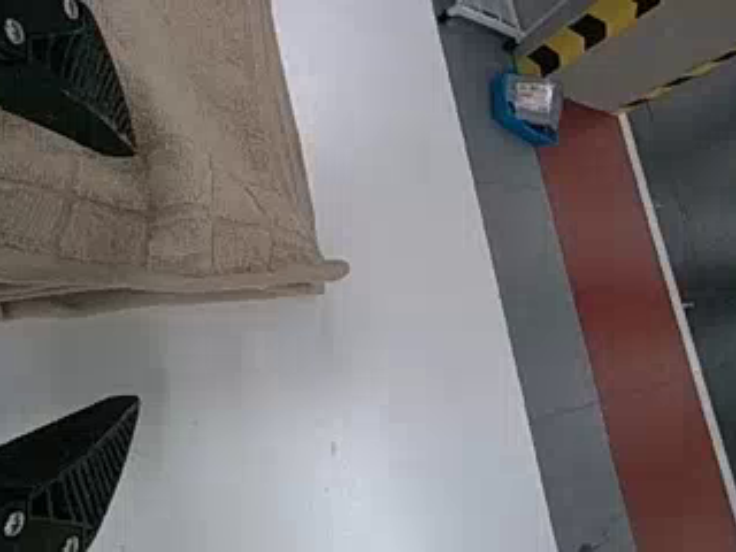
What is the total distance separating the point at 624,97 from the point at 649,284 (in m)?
0.891

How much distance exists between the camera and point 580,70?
2117mm

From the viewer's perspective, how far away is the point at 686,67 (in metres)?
2.275

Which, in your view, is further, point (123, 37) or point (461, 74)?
point (461, 74)

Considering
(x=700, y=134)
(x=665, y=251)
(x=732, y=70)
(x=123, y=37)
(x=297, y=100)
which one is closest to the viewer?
(x=123, y=37)

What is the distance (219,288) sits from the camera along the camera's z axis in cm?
23.4

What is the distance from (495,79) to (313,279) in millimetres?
1975

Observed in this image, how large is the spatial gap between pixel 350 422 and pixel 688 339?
8.827ft

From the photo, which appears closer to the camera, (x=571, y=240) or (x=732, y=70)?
(x=571, y=240)

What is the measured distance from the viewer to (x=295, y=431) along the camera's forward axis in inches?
9.71

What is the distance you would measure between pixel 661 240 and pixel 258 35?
2758mm

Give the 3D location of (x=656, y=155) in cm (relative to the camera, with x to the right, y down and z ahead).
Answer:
(157.9, -66.5, 284.9)

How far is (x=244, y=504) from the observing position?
22.2 cm

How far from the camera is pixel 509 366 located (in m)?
0.357

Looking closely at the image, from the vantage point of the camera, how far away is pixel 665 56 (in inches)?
84.61

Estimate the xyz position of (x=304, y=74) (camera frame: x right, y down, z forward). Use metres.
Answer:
(-0.040, -0.127, 0.311)

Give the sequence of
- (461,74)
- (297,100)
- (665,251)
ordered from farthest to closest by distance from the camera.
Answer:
(665,251), (461,74), (297,100)

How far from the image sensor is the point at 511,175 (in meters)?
1.916

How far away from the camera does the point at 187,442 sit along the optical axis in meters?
0.214

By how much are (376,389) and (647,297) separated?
240.0cm

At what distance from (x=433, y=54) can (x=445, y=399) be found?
0.873 feet

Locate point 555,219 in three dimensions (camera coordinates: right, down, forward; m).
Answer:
(0.733, -0.223, 2.026)

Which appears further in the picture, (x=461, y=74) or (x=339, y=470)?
(x=461, y=74)
